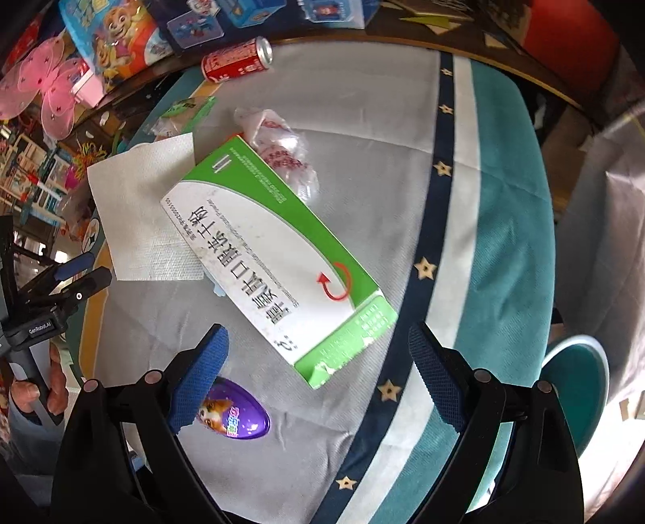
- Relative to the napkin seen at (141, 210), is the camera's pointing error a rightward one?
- Yes.
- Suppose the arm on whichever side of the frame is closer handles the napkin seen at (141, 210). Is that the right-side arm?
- No.
